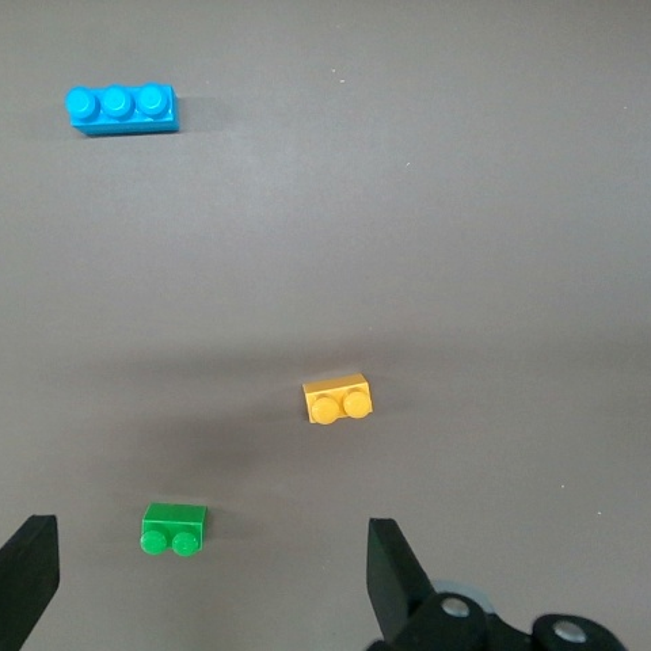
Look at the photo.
**Question:** If the camera photo were rotated 360 degrees, which side of the green brick at pixel [170, 525] would the block at pixel [335, 399] appear on: right or left?
**Answer:** right

**Question:** If I tell someone standing where the camera is to look right of the green brick at pixel [170, 525] to find the block at pixel [335, 399], is that correct advice?
**Answer:** yes

